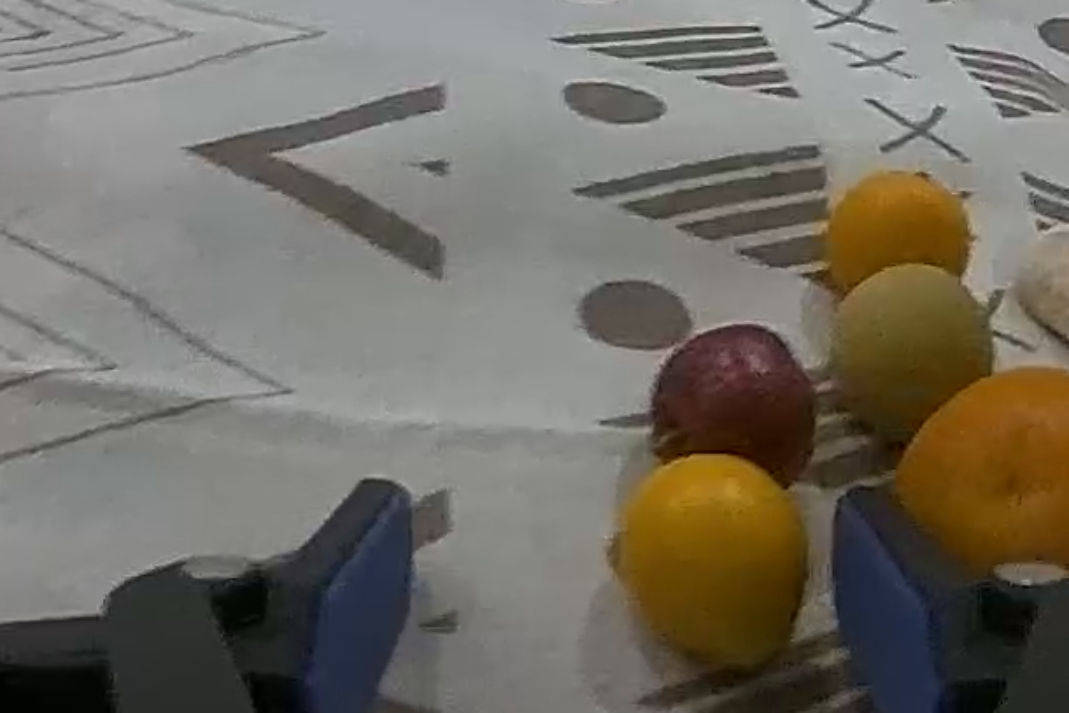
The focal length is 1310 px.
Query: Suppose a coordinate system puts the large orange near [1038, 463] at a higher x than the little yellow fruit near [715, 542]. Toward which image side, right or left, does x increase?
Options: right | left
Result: right
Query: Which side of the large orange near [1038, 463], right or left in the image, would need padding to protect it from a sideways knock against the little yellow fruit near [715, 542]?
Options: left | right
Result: left
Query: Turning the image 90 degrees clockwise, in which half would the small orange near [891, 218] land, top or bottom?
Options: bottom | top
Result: bottom
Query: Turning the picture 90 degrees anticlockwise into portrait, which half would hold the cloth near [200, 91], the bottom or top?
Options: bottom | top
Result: bottom
